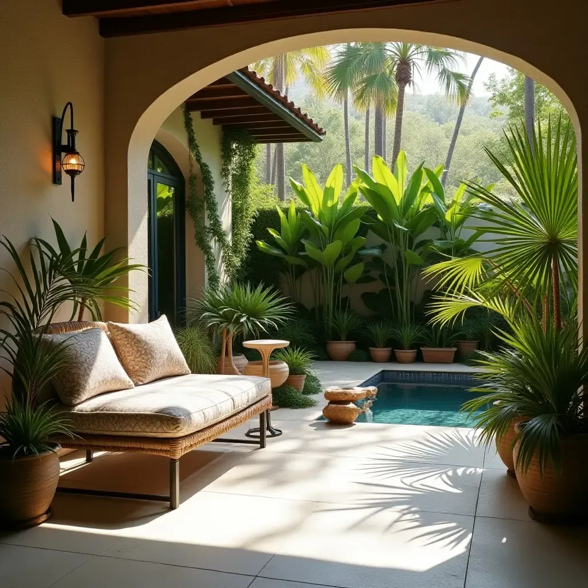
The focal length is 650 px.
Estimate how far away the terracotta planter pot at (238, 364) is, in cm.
778.1
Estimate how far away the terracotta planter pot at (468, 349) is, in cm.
1023.8
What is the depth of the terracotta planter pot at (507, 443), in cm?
422.7
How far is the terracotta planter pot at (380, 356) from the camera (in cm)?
1038.3
